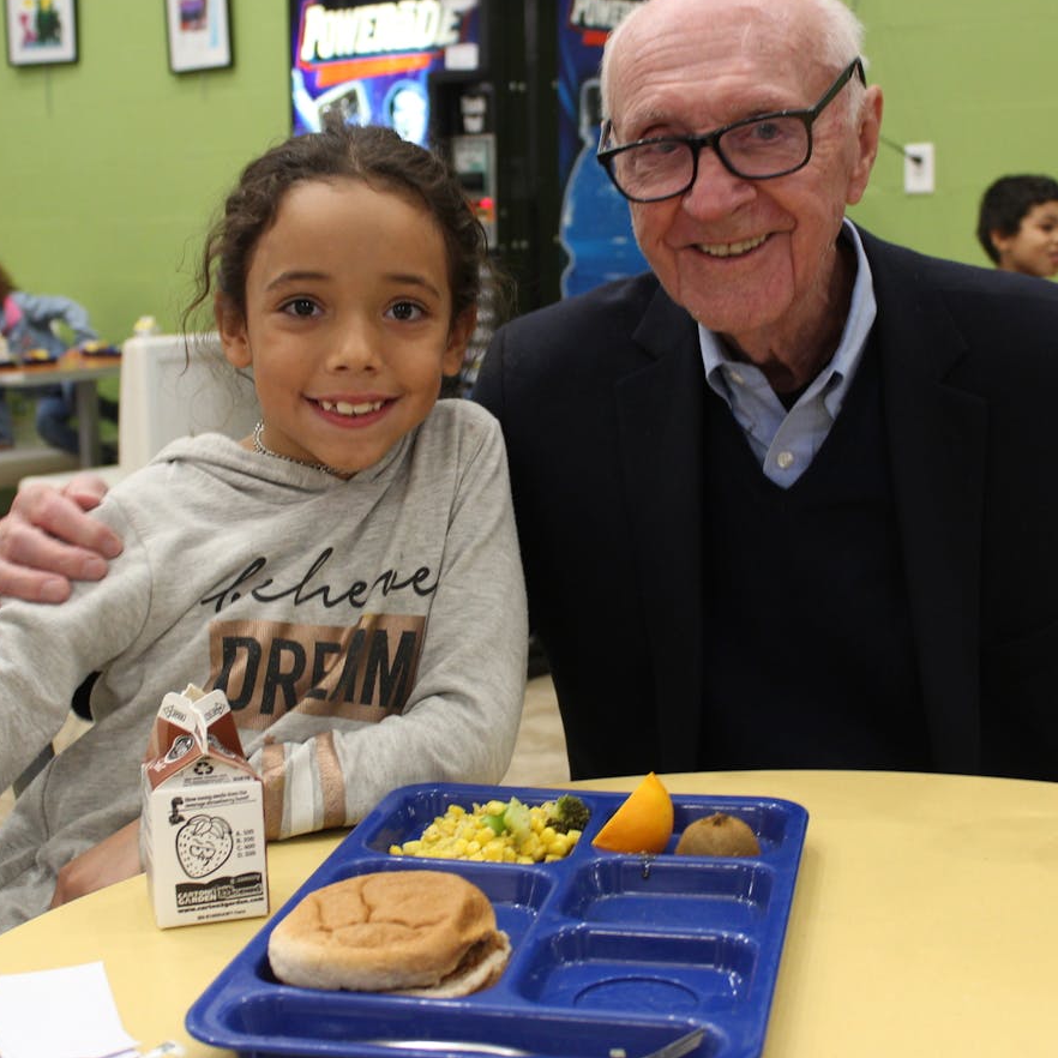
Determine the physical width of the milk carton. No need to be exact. Close to 6 centimeters.
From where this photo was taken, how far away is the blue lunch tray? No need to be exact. Looks like 103 centimeters.
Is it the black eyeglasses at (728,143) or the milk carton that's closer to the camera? The milk carton is nearer the lens.
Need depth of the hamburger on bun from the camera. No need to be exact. About 99 centimeters from the camera.
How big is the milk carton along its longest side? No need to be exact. Maybe 11 centimeters.
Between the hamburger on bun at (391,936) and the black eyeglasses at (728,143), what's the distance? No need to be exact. ~57 centimeters
